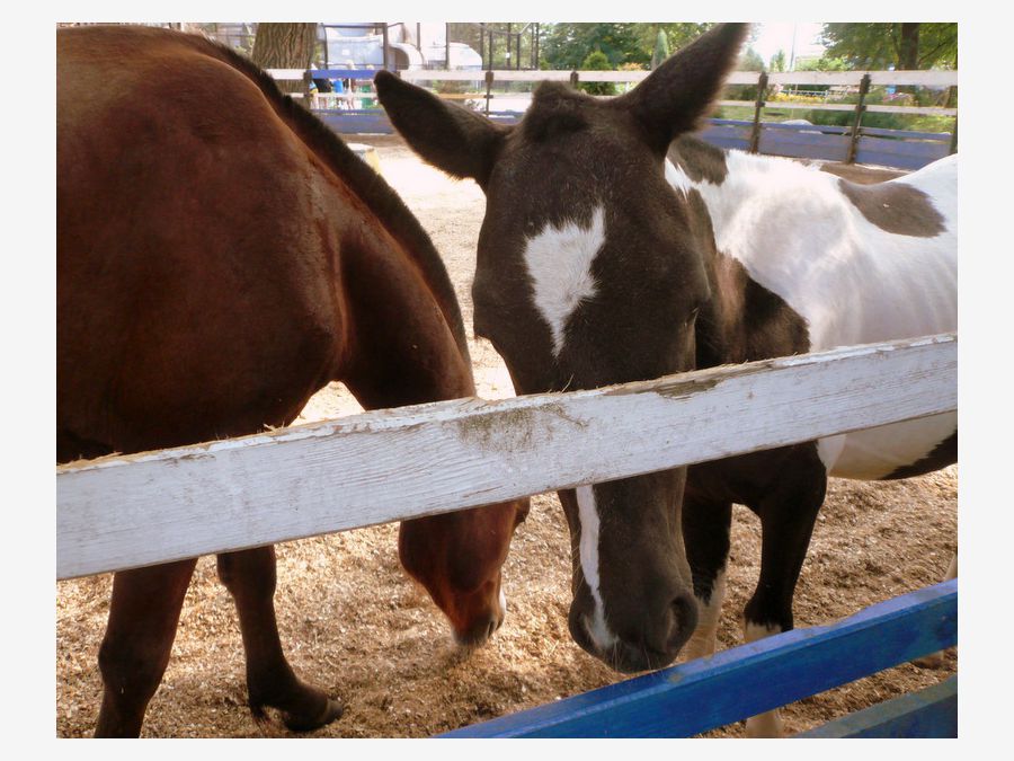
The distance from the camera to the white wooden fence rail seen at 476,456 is 1.2 m.
